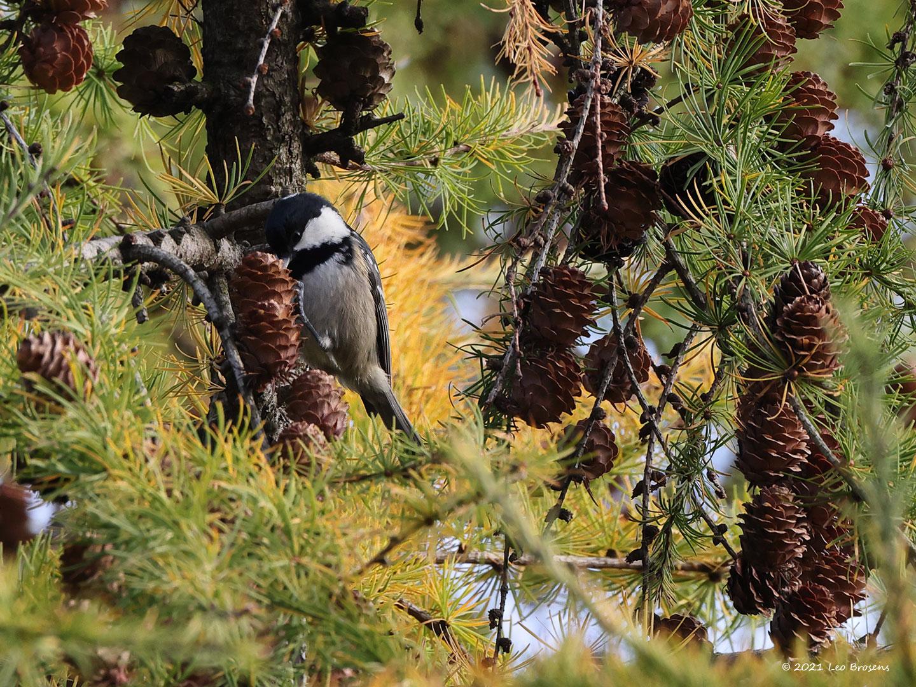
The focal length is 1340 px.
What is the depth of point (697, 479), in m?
0.498
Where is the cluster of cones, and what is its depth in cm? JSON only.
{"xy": [794, 485], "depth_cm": 47.0}
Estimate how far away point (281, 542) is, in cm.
36.9
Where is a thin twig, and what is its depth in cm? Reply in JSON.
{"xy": [210, 312], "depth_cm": 44.1}
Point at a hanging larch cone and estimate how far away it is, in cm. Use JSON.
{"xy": [266, 316], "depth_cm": 44.6}
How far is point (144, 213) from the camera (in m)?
0.612
